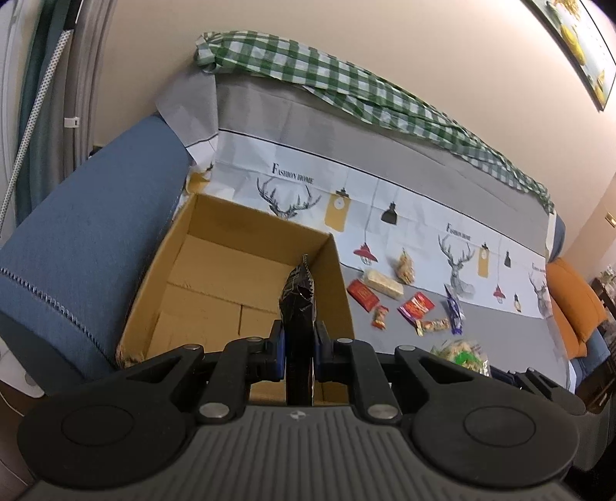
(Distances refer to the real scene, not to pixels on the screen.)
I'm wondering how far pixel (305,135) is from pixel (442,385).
About 736 millimeters
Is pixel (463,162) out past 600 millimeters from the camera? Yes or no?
Yes
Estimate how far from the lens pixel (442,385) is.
About 66 millimeters
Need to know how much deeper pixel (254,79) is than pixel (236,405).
About 546 millimeters
